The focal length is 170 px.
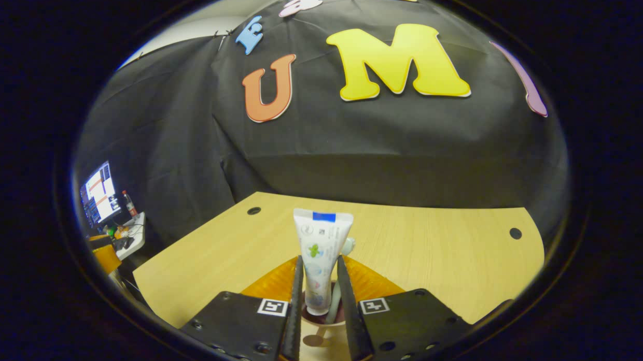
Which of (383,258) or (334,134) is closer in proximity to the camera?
(383,258)

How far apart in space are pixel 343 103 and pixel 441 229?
1.517ft

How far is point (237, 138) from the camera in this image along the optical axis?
27.50 inches

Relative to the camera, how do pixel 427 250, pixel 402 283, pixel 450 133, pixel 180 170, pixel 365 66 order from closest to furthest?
pixel 402 283, pixel 427 250, pixel 450 133, pixel 365 66, pixel 180 170

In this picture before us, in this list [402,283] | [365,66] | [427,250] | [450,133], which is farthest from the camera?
[365,66]

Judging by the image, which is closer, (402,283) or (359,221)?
(402,283)

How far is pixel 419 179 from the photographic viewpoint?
1.299 feet

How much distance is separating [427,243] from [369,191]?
0.803 ft

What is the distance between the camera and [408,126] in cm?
36.8

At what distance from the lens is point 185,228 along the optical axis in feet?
2.232

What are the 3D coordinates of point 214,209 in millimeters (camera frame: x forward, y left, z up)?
(832, 632, -191)

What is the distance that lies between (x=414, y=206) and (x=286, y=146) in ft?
1.550

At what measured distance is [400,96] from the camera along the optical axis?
1.157 feet

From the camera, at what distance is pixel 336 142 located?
47.9 cm

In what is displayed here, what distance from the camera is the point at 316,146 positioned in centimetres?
51.3

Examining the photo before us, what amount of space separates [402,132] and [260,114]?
21.14 inches

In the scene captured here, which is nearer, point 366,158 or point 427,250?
point 427,250

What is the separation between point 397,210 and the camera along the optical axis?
415 mm

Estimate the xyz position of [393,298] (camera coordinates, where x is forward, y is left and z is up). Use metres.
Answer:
(0.060, -0.038, -0.070)

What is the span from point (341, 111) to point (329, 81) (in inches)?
4.98

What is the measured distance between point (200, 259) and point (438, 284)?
0.529 meters

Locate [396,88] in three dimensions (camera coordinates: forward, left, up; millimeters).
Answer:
(350, -201, 280)

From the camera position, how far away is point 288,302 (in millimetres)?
63
